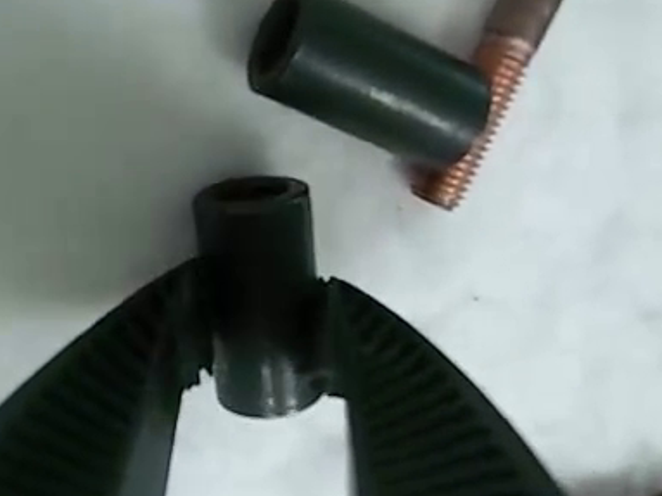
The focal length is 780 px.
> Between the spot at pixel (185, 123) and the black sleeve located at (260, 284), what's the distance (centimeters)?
2.9cm
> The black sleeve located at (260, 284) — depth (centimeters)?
12.1cm
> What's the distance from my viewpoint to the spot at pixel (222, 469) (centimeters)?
14.1cm
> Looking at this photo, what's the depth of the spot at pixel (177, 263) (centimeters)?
12.9cm
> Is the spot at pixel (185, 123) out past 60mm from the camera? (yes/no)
Yes
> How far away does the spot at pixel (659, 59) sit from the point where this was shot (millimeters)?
163mm
